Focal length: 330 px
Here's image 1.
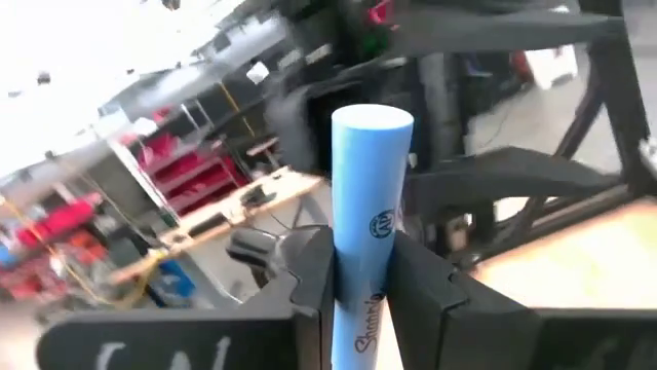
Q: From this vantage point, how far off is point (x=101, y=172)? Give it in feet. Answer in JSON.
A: {"estimate_ft": 13.6}
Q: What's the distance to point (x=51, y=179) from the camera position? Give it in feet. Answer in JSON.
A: {"estimate_ft": 12.2}
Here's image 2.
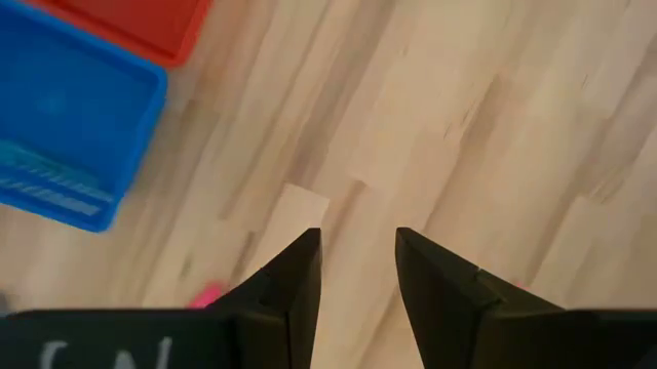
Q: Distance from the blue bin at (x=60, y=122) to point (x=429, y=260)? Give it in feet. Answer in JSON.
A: {"estimate_ft": 0.9}
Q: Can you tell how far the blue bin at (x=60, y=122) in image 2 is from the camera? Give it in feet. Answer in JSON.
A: {"estimate_ft": 0.8}
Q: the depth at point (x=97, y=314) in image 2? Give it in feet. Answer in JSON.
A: {"estimate_ft": 0.1}
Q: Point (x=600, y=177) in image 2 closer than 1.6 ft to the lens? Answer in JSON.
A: {"estimate": true}
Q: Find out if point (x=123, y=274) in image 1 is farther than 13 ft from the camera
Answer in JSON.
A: {"estimate": false}
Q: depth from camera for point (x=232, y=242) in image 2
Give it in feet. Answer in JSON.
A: {"estimate_ft": 0.9}
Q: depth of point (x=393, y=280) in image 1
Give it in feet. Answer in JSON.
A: {"estimate_ft": 0.3}
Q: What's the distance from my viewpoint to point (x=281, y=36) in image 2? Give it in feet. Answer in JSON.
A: {"estimate_ft": 0.9}
